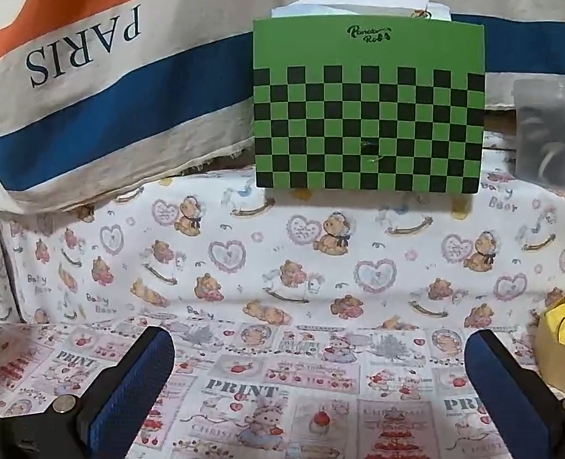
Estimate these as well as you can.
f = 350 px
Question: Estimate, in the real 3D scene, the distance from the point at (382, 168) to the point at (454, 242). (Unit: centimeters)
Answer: about 9.5 cm

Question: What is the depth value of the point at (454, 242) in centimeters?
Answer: about 26.8 cm

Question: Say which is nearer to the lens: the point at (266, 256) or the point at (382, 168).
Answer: the point at (382, 168)

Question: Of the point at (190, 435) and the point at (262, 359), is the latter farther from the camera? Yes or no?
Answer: yes

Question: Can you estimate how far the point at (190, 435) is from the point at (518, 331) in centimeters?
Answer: about 30.6 cm

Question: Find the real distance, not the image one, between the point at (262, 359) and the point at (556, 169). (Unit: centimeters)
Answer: about 32.5 cm

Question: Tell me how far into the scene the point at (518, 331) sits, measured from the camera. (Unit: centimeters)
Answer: about 27.1 cm

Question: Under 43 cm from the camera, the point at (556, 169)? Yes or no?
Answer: yes

